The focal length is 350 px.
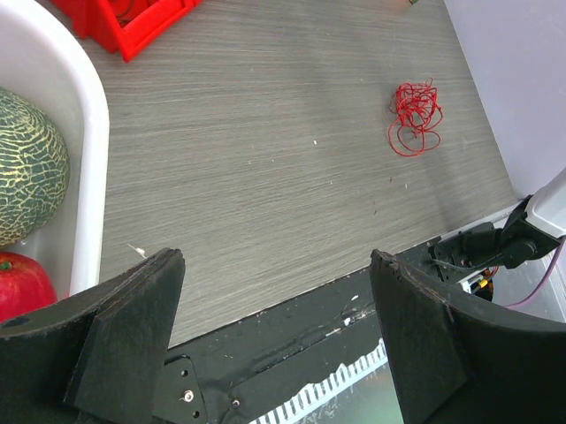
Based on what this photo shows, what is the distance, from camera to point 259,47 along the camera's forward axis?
0.483 metres

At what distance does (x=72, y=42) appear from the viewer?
21.4 cm

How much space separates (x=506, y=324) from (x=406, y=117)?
1.998 ft

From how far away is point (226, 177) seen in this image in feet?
1.348

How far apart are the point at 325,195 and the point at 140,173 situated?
0.240m

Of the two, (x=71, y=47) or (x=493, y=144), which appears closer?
(x=71, y=47)

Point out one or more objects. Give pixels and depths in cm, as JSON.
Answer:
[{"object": "green netted melon", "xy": [26, 168], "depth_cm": 21.9}]

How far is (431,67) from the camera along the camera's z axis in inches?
27.69

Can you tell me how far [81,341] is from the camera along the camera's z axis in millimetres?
72

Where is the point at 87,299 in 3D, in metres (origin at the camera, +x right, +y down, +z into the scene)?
(-0.050, 0.022, 0.088)

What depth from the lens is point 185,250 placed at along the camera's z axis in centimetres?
36.7

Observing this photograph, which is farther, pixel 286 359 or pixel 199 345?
pixel 286 359

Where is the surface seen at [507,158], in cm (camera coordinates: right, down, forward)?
(51.6, -12.8, 79.5)

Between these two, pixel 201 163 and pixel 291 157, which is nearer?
pixel 201 163

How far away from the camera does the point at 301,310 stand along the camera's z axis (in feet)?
1.378

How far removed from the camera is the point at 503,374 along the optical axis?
0.199 feet

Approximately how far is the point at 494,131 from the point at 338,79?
1.562 feet

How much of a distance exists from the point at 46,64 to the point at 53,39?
0.021 m
